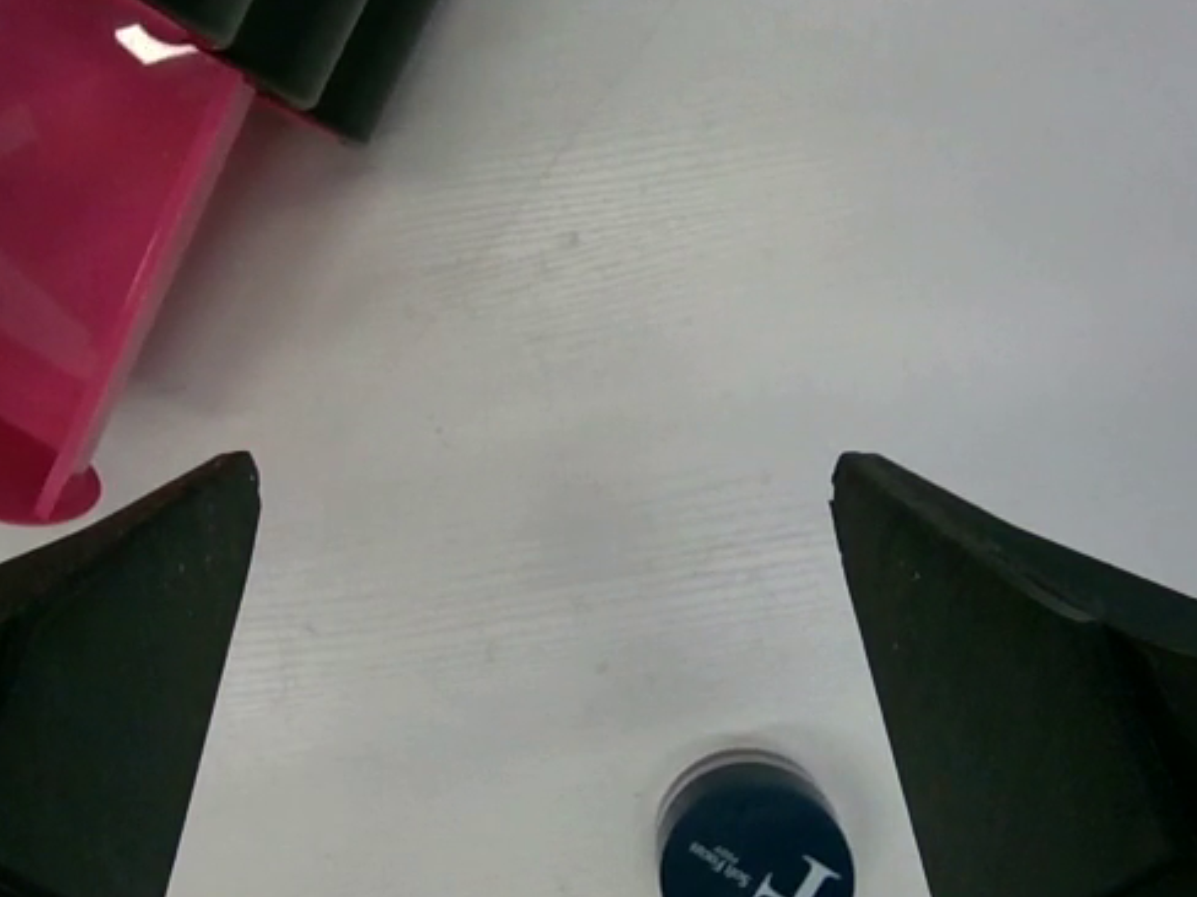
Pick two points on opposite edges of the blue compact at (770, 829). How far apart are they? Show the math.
Real span ≈ 5.9 cm
Edges: (658, 829), (842, 829)
Apparent span = 842 - 658 = 184 px
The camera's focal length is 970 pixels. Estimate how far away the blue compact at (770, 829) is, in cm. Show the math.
Depth = focal length · real span / apparent span = 970 · 5.9 / 184 = 31.1 cm
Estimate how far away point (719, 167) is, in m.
0.33
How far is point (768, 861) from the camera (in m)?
0.31
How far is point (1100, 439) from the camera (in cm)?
32.8
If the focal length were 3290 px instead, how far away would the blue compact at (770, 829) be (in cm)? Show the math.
Depth = focal length · real span / apparent span = 3290 · 5.9 / 184 = 105.5 cm
